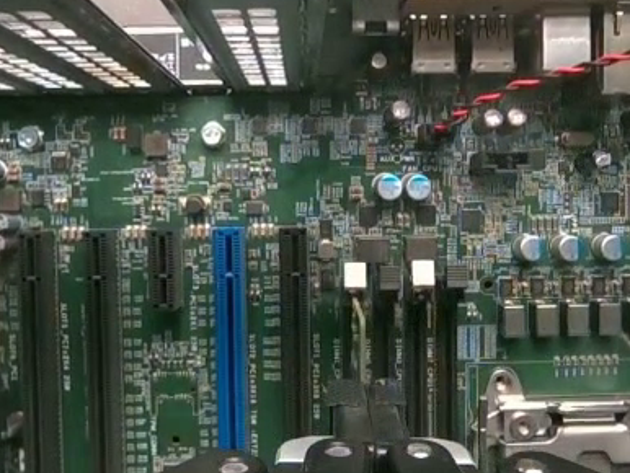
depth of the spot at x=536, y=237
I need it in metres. 0.202 metres
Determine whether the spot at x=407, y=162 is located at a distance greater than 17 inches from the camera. No
